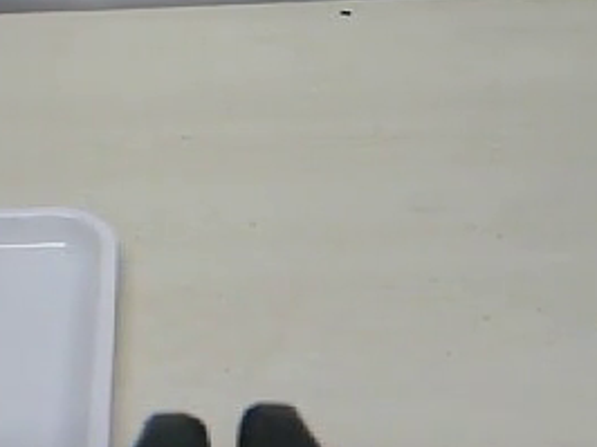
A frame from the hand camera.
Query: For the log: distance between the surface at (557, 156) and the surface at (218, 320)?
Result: Around 19.7 centimeters.
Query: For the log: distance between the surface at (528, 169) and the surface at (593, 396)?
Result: Around 14.9 centimeters.
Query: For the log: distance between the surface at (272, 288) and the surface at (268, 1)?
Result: Around 28.5 centimeters.
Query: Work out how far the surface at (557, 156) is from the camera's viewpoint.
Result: 53.2 centimeters from the camera.
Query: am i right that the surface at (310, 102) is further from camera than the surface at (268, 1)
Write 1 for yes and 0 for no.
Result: 0
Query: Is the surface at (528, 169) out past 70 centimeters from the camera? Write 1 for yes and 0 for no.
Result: 0
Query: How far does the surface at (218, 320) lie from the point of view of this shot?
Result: 42.5 centimeters.
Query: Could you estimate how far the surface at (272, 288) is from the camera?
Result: It's about 44.3 centimeters away.
